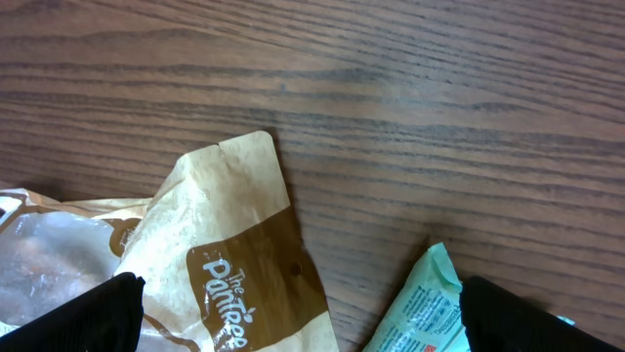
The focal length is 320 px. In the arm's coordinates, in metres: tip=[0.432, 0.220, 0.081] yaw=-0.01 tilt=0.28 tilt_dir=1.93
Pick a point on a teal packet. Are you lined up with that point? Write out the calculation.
Teal packet: pixel (420, 327)
Where the gripper would land: (326, 211)
Error right in the image ≈ 0.050 m
Error up in the image ≈ -0.051 m
Image right, in the arm's axes = (cos(yaw), sin(yaw)) = (cos(-0.01), sin(-0.01)) = (1.000, -0.010)
Image up, in the arm's axes = (-sin(yaw), cos(yaw)) = (0.010, 1.000)
Move = error right × image right + error up × image up = 0.050 × (1.000, -0.010) + (-0.051) × (0.010, 1.000) = (0.049, -0.051) m
Target = tip + move = (0.432, 0.220) + (0.049, -0.051) = (0.481, 0.169) m
Length of the move = √(0.049² + (-0.051)²) = 0.071 m
Lined up (within 0.02 m)? 0.071 ≥ 0.02, so no
